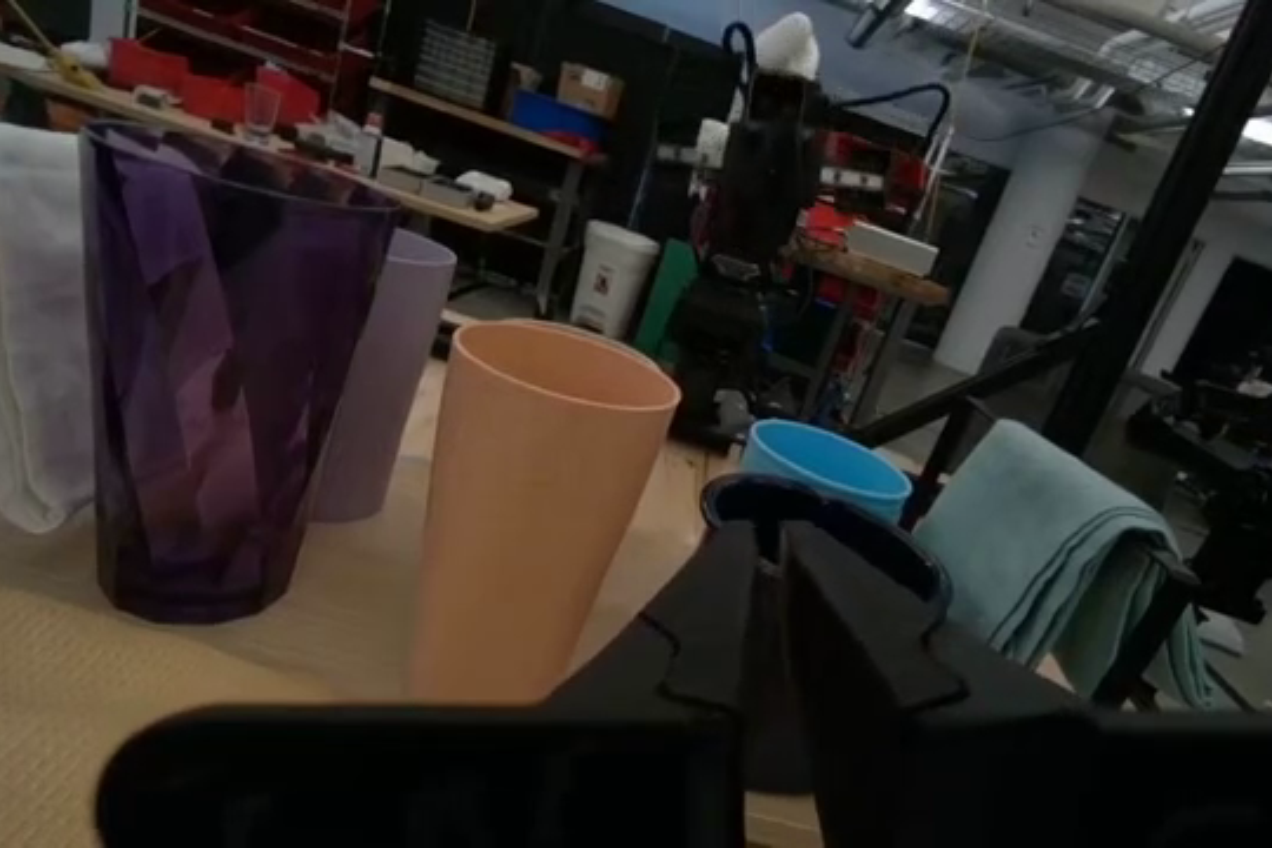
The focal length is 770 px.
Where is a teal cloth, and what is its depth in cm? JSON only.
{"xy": [1023, 528], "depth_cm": 30.6}
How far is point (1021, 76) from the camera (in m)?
5.66
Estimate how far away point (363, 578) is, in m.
0.32
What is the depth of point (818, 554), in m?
0.09
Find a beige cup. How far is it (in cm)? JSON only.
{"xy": [557, 403], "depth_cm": 24.5}
